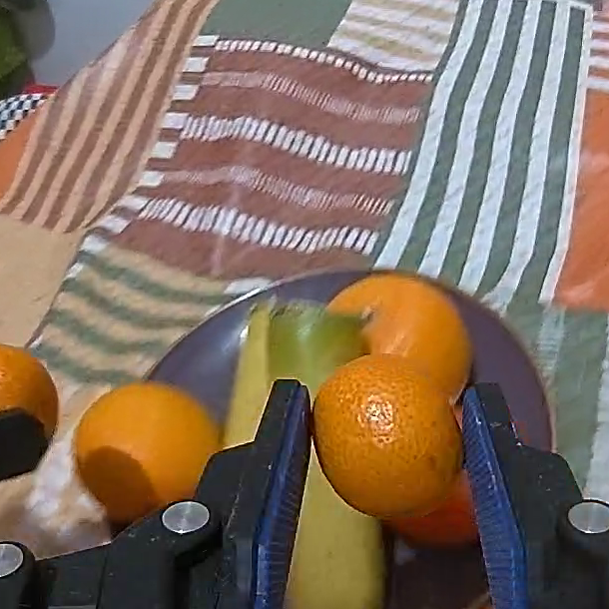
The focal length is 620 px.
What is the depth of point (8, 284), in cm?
36.6
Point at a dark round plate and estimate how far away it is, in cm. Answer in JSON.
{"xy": [434, 588], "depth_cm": 19.1}
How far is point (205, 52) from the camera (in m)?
0.447
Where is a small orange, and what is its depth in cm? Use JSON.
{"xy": [389, 448], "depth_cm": 11.0}
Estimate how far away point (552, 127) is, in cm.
37.5
